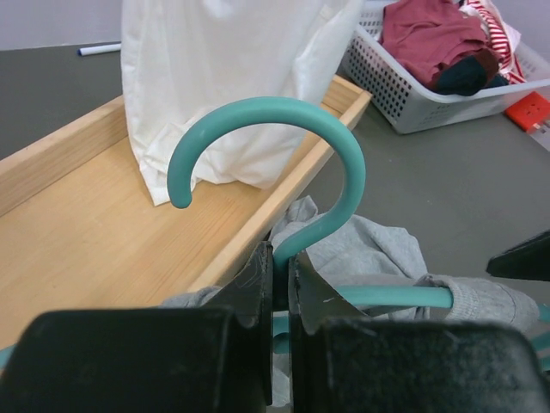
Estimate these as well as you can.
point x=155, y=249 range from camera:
34.7 cm
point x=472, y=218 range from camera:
47.9 cm
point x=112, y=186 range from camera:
37.8 cm
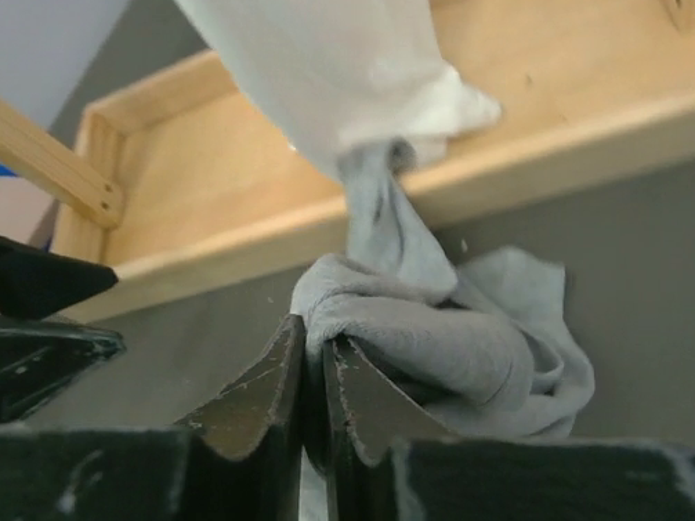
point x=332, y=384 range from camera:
9.6 cm
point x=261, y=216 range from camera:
46.4 cm
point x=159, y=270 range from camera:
42.4 cm
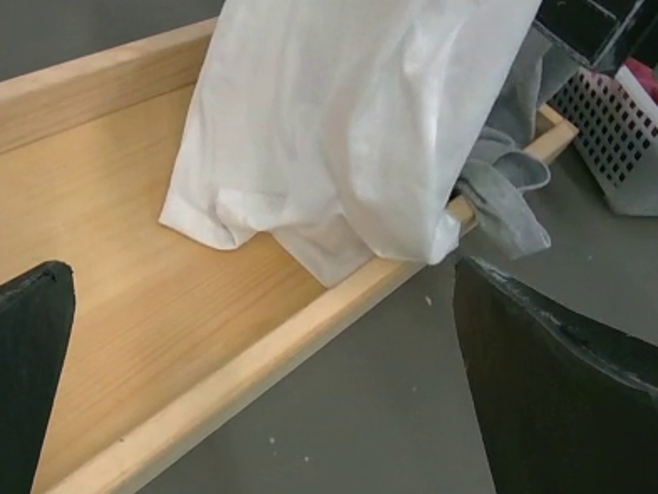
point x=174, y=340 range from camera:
37.1 cm
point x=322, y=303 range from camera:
36.6 cm
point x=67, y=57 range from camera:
47.1 cm
